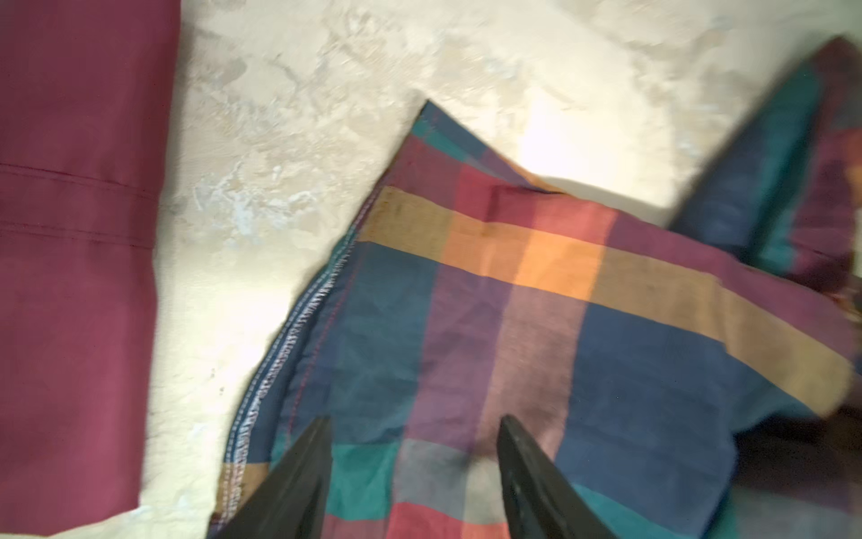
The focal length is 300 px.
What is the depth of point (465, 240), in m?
0.193
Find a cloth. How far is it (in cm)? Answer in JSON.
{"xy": [495, 298], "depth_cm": 20.2}
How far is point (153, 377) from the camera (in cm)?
16.4
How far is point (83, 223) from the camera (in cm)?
13.5
